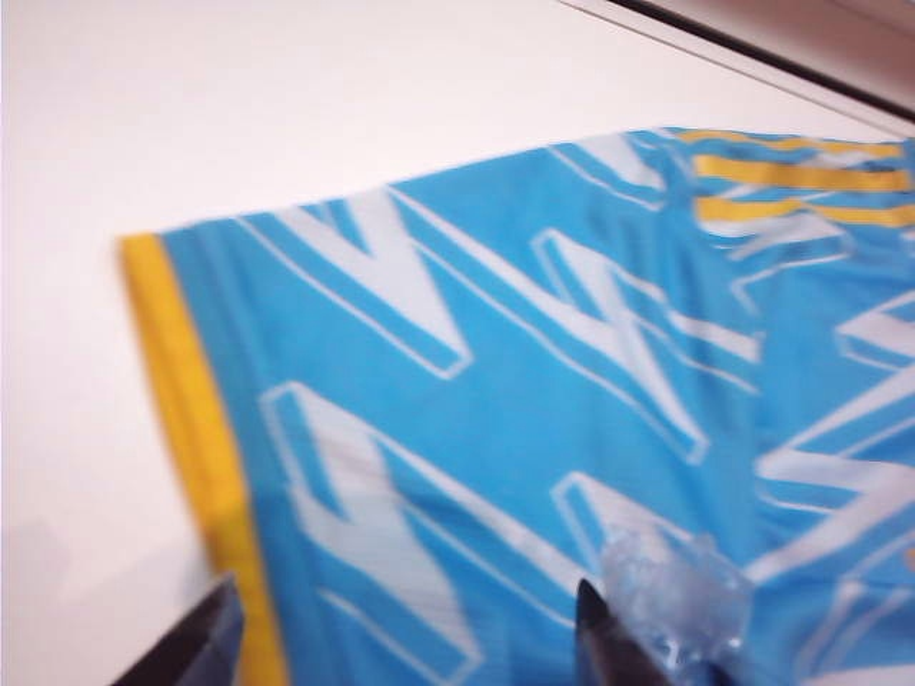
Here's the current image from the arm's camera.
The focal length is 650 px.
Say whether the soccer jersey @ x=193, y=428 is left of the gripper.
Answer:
yes
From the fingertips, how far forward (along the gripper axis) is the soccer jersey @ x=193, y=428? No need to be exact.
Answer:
3 in
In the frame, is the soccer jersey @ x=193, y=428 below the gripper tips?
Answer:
no
